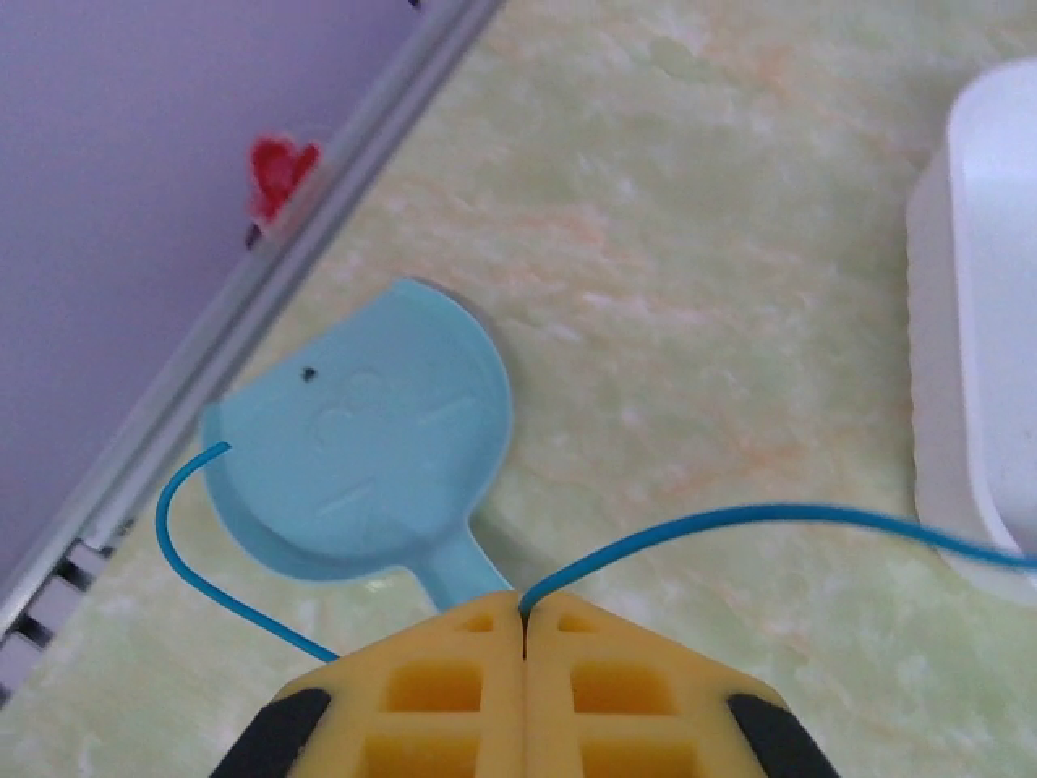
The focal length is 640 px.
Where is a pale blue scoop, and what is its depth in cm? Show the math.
Location: (368, 441)
Endpoints: (203, 442), (507, 445)
Span in the image = √((507 − 203)² + (445 − 442)²) = 304 px
Actual span ≈ 15.0 cm
Distance = focal length × actual span ÷ span in the image = 640 × 15.0 ÷ 304 = 31.6 cm
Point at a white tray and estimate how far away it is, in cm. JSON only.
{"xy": [992, 138], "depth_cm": 31.0}
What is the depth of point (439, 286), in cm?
33.8
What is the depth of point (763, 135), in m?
0.358
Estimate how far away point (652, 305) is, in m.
0.327
